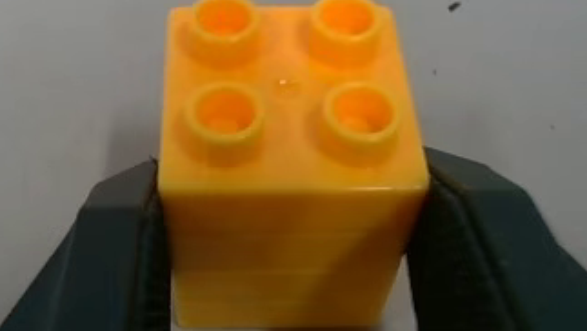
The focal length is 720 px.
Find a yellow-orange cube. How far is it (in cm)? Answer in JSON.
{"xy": [293, 159], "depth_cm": 8.5}
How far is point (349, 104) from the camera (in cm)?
8.8
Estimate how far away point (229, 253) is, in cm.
9.3
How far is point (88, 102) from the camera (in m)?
0.129
